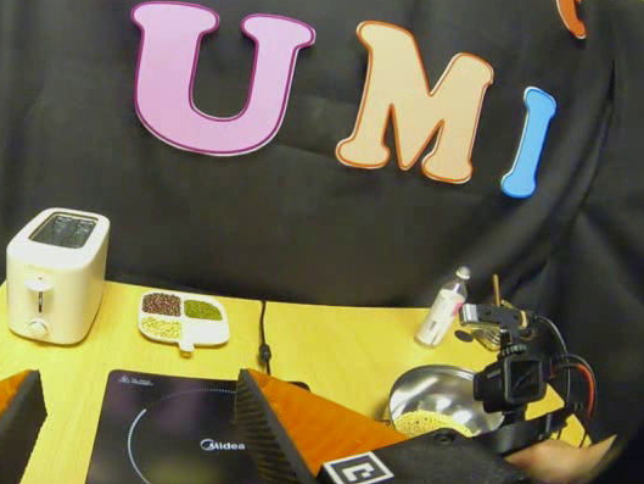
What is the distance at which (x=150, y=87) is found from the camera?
53.9 cm

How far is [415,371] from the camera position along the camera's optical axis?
0.531 m

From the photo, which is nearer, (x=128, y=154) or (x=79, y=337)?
(x=79, y=337)

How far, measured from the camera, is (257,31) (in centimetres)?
55.0

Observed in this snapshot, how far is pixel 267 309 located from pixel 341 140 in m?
0.373

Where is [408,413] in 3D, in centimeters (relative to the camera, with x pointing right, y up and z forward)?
(14.7, -26.2, 49.3)

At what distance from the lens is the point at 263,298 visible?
78.5 cm

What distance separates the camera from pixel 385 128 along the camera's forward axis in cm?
68.9

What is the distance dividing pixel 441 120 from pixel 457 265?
373 mm

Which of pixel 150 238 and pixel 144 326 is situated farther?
pixel 150 238

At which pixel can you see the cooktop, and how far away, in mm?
(180, 478), 299 mm

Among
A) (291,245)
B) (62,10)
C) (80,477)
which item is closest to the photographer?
(80,477)

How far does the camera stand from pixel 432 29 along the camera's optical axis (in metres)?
0.647

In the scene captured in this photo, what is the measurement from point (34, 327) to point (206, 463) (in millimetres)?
297

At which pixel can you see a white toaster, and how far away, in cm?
[56,274], 38.0 cm

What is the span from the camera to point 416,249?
2.818ft

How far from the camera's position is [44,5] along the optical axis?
16.30 inches

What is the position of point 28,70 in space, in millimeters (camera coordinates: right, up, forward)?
(-460, 333, 448)

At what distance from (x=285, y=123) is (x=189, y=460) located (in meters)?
0.570
